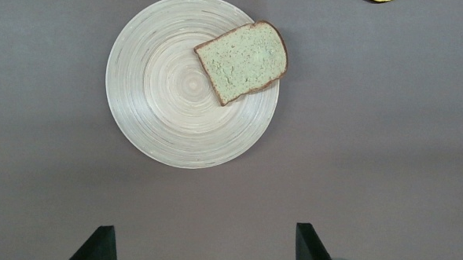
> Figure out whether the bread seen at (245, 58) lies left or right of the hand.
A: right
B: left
A: right
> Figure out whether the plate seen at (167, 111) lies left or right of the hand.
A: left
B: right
A: left
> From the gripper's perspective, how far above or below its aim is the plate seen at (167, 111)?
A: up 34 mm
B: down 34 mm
A: up 34 mm
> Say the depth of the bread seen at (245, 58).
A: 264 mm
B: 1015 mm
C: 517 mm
C: 517 mm
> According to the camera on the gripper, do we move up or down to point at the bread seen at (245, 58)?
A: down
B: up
B: up
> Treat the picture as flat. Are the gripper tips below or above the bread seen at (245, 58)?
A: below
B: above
A: below
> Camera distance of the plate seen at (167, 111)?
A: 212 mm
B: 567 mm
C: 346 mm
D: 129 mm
B: 567 mm
